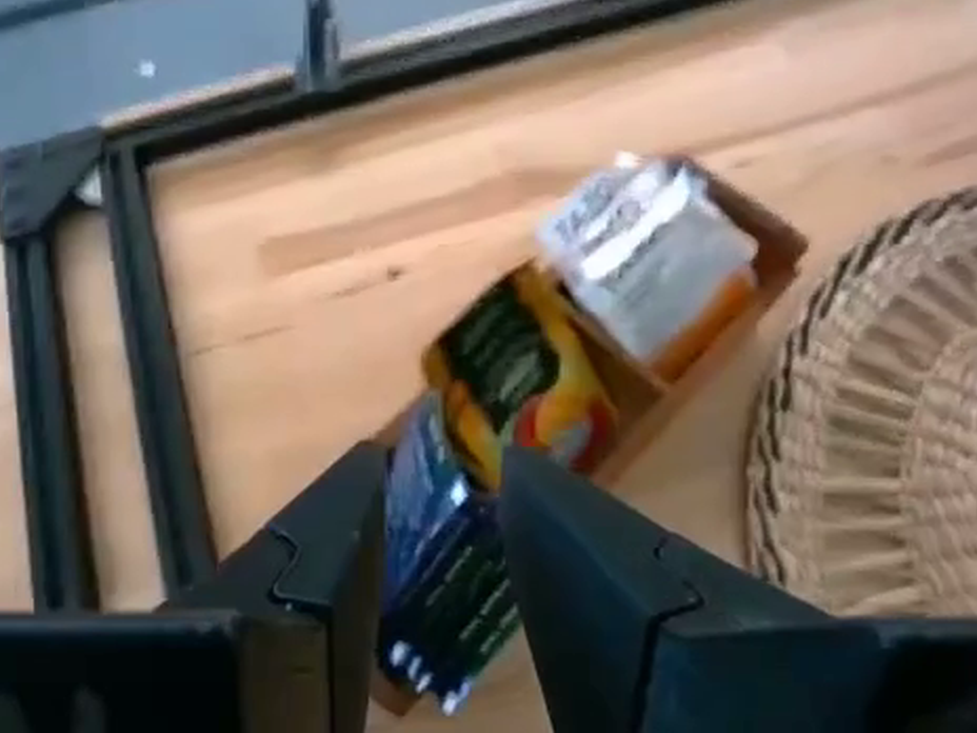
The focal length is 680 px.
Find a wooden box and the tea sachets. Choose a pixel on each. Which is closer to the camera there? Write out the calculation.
Wooden box: pixel (704, 344), depth ≈ 28.5 cm
Tea sachets: pixel (609, 291), depth ≈ 25.9 cm
Depths: 25.9 < 28.5
Answer: tea sachets
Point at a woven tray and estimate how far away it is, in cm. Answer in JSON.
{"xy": [923, 430], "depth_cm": 29.8}
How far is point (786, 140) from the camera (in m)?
0.36
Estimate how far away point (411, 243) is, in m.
0.36
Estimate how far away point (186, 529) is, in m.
0.29
